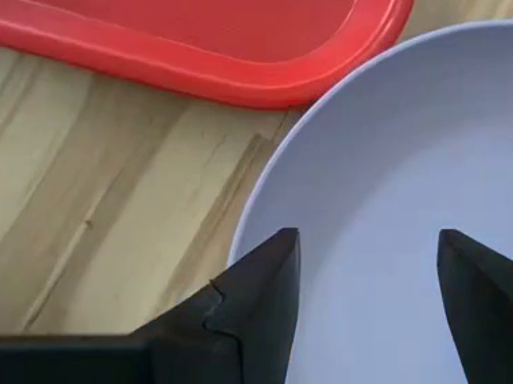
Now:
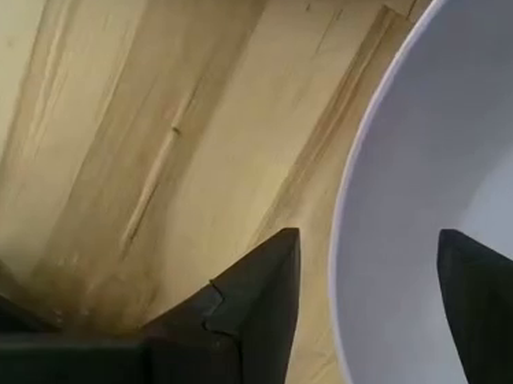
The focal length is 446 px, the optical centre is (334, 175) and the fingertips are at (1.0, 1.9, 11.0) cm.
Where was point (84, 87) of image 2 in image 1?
[6, 185]
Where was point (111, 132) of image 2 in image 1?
[28, 224]
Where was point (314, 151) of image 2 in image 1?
[205, 235]
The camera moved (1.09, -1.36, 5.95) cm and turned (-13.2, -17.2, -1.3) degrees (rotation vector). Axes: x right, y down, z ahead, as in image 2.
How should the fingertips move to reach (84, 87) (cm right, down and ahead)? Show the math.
Same point in image 1: (6, 185)
Lens distortion: small
With the camera's turn undone = (6, 185) rotated by (13.2, 17.2, 1.3) degrees = (176, 81)
Shift in x = 176 - 84 = 92 px
Pixels from centre = 176 - 334 = -158 px
Depth = (focal length × move right - pixels from centre × move ahead) / shift = (446 × 1.09 - (-158) × 5.95) / 92 = (486.14 - (-940.1)) / 92 = 1426.24 / 92 = 15.5 cm
Right of the camera = (x - centre x) × depth / focal length = (84 - 334) × 15.5 / 446 = -8.7 cm
Down from the camera = (y - centre y) × depth / focal length = (87 - 175) × 15.5 / 446 = -3.1 cm
Offset = (right, down, depth) - fingertips = (-8.7, -3.1, 15.5) - (1.0, 1.9, 11.0) = (-9.7, -5.0, 4.5) cm
If I closed now, would that point be between the fingertips? no
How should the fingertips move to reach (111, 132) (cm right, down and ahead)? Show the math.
Same point in image 1: (28, 224)
Lens distortion: small
With the camera's turn undone = (28, 224) rotated by (13.2, 17.2, 1.3) degrees = (195, 116)
Shift in x = 195 - 111 = 84 px
Pixels from centre = 195 - 334 = -139 px
Depth = (focal length × move right - pixels from centre × move ahead) / shift = (446 × 1.09 - (-139) × 5.95) / 84 = (486.14 - (-827.05)) / 84 = 1313.19 / 84 = 15.6 cm
Right of the camera = (x - centre x) × depth / focal length = (111 - 334) × 15.6 / 446 = -7.8 cm
Down from the camera = (y - centre y) × depth / focal length = (132 - 175) × 15.6 / 446 = -1.5 cm
Offset = (right, down, depth) - fingertips = (-7.8, -1.5, 15.6) - (1.0, 1.9, 11.0) = (-8.8, -3.4, 4.6) cm
If I closed now, would that point be between the fingertips? no
